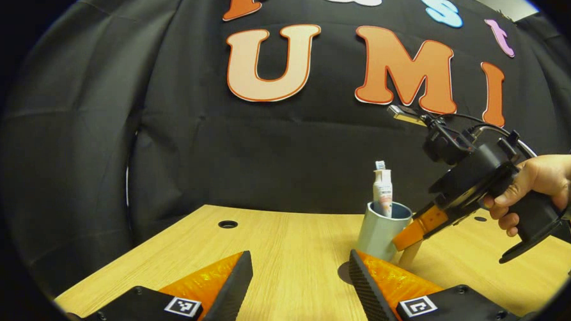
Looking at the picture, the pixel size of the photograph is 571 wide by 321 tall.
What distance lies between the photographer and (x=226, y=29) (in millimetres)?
612

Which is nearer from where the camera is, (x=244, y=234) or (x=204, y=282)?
(x=204, y=282)

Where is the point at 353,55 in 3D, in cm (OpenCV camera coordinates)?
(21.5, -39.3, 55.5)

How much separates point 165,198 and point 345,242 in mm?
571

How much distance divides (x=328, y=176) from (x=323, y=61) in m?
0.434

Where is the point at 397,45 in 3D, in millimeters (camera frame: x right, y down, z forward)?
(375, -458, 511)

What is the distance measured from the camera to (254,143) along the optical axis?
2.175ft

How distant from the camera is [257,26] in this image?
0.589 m

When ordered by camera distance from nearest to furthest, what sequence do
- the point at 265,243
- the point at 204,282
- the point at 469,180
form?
the point at 204,282 < the point at 469,180 < the point at 265,243

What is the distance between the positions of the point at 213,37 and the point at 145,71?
0.335m

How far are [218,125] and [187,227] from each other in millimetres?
394

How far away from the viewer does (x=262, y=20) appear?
58.1 centimetres

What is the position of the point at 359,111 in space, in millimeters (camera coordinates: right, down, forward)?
(233, -179, 595)

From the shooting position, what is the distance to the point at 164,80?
0.517 metres

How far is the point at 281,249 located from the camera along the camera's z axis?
0.433 metres

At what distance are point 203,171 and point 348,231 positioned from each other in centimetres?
54.2

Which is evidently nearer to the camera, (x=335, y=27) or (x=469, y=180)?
(x=469, y=180)

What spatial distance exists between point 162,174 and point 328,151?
546mm

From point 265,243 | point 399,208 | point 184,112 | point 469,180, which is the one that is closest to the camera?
point 469,180

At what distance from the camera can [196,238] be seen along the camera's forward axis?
44.3cm

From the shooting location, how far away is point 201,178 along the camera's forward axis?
696 millimetres

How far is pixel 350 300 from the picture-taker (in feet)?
0.792

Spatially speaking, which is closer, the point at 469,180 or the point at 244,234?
the point at 469,180
